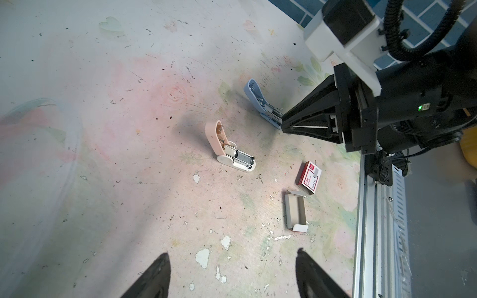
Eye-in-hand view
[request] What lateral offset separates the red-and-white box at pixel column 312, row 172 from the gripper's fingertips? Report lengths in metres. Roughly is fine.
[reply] 0.15 m right.
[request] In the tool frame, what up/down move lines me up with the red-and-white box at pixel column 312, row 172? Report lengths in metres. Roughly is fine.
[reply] 0.07 m down.
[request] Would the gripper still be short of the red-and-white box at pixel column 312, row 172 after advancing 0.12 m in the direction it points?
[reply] Yes.
